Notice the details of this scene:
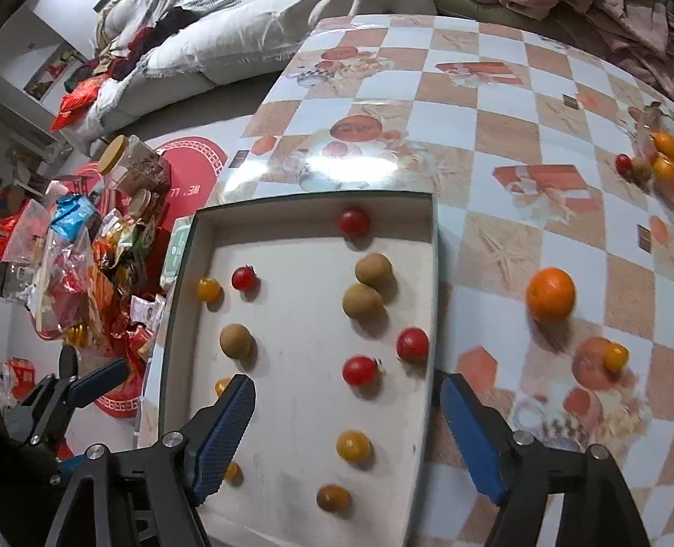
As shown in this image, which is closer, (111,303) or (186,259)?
(186,259)

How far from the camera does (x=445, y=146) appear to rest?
24.0 centimetres

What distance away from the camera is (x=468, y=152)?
9.11 inches

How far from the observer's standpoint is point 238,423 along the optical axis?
9.5cm

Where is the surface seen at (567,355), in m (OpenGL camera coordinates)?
(0.168, -0.055, -0.161)

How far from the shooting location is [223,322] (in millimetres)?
244

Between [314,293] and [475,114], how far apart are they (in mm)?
236

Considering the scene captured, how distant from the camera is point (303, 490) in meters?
0.179

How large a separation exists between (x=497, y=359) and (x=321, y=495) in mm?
156

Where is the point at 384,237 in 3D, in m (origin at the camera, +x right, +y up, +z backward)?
(0.036, 0.028, -0.227)

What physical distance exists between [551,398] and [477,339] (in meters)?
0.075

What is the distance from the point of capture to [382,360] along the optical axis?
0.197 metres

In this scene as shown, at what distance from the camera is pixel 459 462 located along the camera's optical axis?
0.532 ft

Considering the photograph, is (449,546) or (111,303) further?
(111,303)

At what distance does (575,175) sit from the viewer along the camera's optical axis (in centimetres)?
19.6

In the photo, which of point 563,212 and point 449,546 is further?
point 563,212

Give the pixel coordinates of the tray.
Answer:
[429,282]

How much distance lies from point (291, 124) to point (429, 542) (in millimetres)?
421
